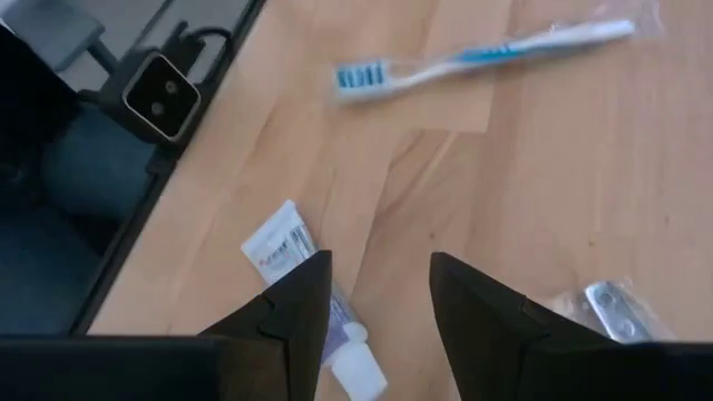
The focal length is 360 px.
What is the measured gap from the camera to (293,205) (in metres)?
0.185

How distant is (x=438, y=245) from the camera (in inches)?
6.60

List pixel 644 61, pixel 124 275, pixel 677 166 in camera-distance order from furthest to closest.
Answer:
pixel 124 275, pixel 644 61, pixel 677 166

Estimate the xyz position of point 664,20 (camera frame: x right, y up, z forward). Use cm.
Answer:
(16.0, 9.4, 18.5)

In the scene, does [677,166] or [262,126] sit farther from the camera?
[262,126]

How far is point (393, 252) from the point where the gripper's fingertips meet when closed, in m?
0.064

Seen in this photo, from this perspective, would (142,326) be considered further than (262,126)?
No

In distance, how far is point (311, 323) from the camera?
0.252 feet

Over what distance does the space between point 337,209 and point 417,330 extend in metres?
0.073

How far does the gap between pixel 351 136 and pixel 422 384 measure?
133 millimetres

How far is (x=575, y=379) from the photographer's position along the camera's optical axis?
0.156 ft

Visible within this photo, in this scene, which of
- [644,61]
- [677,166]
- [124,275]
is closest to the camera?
[677,166]

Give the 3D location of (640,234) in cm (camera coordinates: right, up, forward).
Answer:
(11.6, -1.2, 14.5)

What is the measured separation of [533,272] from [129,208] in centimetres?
24.4

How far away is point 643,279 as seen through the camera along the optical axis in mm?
138

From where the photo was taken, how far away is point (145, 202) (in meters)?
0.237

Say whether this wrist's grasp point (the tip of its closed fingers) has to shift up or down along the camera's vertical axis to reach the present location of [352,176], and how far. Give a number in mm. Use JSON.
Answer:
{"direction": "up", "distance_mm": 33}

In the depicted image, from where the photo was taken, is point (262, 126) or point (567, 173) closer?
point (567, 173)

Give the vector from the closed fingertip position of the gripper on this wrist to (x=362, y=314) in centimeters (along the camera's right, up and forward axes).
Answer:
(-0.7, -3.2, 5.5)

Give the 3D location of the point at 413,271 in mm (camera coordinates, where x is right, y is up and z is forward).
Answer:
(27, -31, 166)

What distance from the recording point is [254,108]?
246 mm

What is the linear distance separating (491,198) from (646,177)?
0.064 metres

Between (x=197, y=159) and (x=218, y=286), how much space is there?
0.307 ft

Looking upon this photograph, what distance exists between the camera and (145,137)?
0.233m

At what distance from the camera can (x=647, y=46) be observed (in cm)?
18.1

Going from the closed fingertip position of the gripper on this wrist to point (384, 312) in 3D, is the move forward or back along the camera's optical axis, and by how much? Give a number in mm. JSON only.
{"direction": "forward", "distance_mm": 52}
